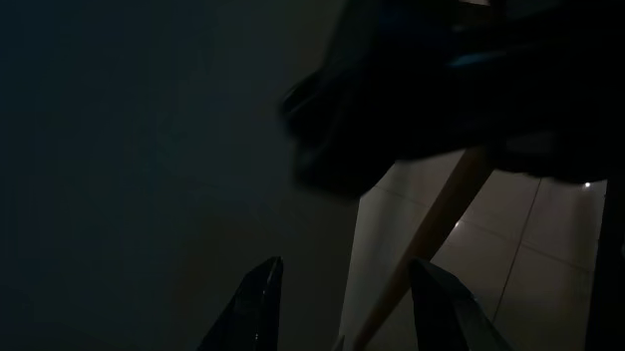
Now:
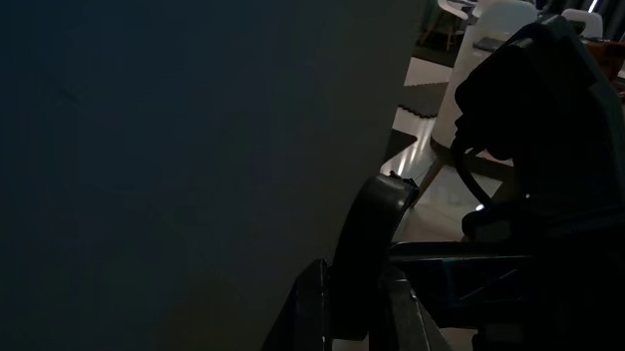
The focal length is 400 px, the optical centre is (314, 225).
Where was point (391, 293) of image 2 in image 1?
on the gripper
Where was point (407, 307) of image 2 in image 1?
on the gripper
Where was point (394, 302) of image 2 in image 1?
on the gripper
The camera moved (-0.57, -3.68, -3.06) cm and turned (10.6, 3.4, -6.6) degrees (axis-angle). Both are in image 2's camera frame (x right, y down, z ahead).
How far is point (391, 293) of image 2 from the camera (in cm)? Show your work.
In image 1: it moves with the camera, so can't triangulate
Depth ≈ 8.9 cm
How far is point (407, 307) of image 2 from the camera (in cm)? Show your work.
In image 1: it moves with the camera, so can't triangulate
Depth ≈ 8.5 cm
